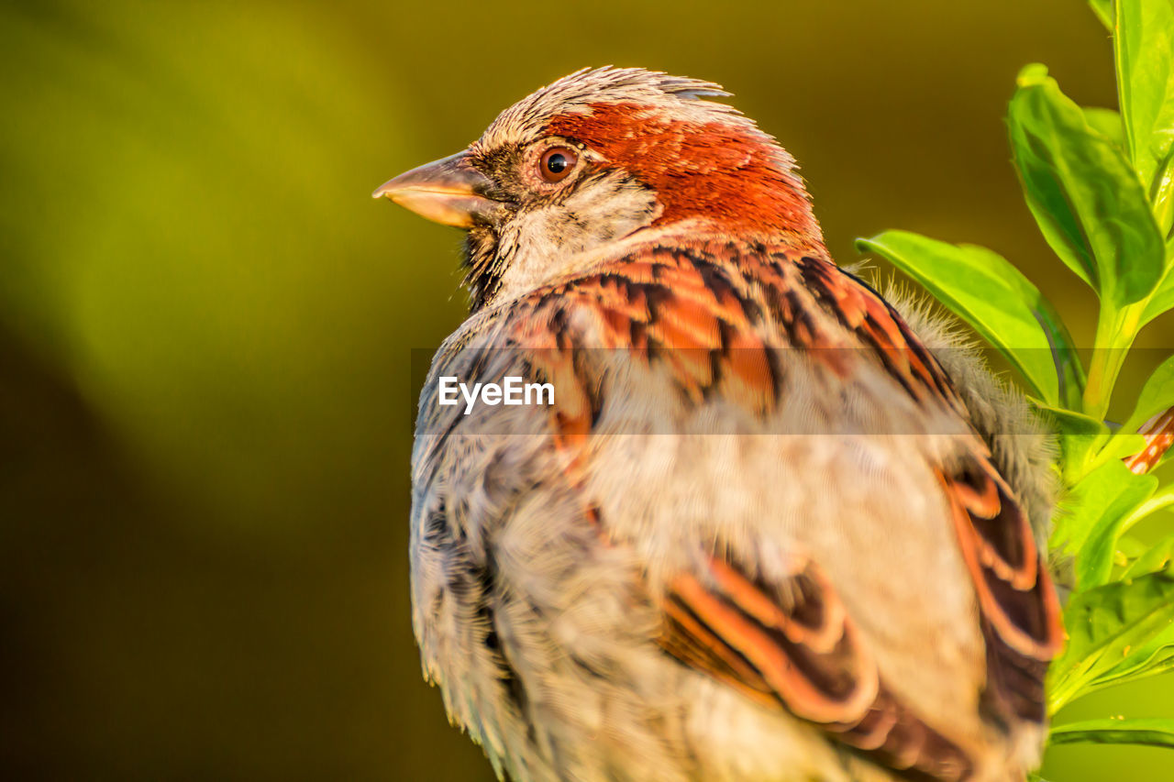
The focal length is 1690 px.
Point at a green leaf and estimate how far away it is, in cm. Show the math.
Pixel: (1082, 193)
Opposite edges: (1019, 74), (1141, 297)
Size in the image = sqrt((1141 - 1019)^2 + (297 - 74)^2) = 254 px
Physical size: about 2.2 cm
Distance from the camera = focal length * physical size / size in the image = 1690 * 2.2 / 254 = 14.6 cm
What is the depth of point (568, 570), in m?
0.153
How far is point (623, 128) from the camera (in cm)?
19.6
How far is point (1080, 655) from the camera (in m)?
0.146
